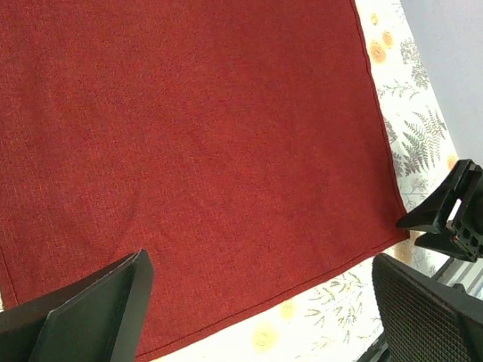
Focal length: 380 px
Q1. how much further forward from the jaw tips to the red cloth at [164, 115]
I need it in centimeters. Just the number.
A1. 22.6

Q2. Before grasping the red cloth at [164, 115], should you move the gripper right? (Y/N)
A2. N.

